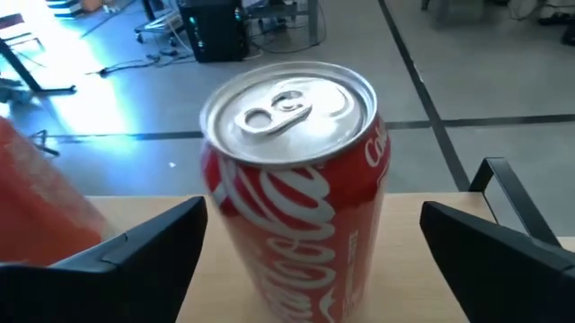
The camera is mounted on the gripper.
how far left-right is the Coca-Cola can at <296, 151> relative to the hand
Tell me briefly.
Probably 0.9cm left.

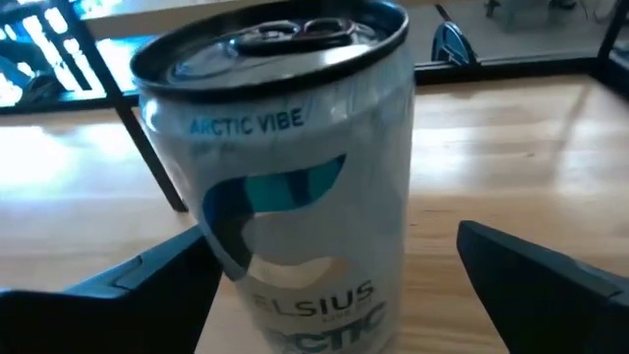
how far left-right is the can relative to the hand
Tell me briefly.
Probably 1.8cm left.

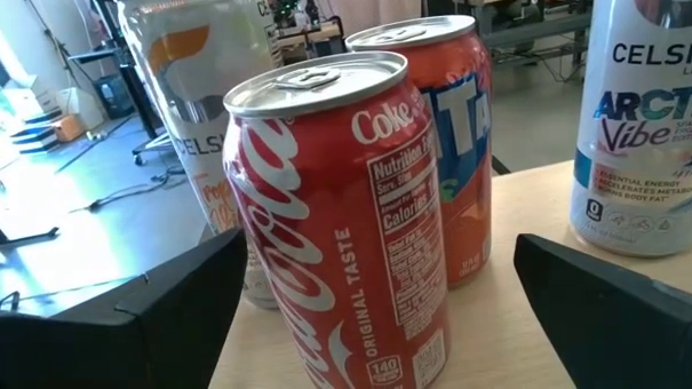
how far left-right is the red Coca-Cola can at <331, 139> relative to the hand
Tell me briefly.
Probably 1.6cm left.

